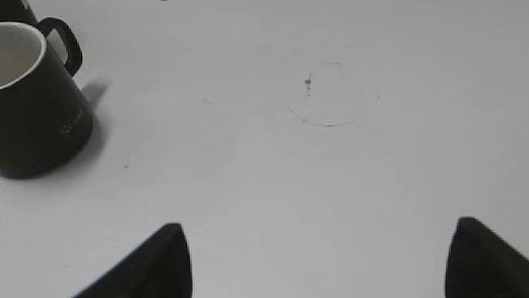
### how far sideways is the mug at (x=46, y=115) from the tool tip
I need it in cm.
19.5 to the left

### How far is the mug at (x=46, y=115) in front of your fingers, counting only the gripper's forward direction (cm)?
24.9

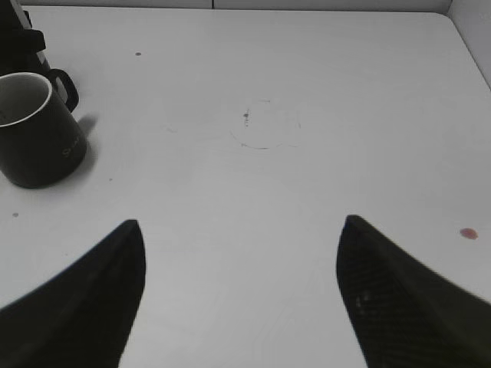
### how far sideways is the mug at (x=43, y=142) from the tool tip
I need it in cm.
18.6 to the left

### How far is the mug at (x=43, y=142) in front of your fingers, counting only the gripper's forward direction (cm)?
24.5

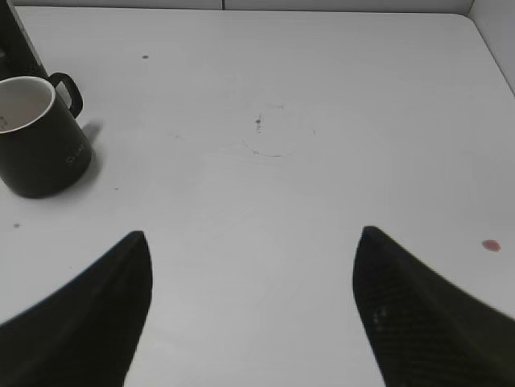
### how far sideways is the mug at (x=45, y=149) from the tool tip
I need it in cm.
18.6 to the left

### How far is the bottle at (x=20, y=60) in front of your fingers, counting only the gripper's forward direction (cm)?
36.4

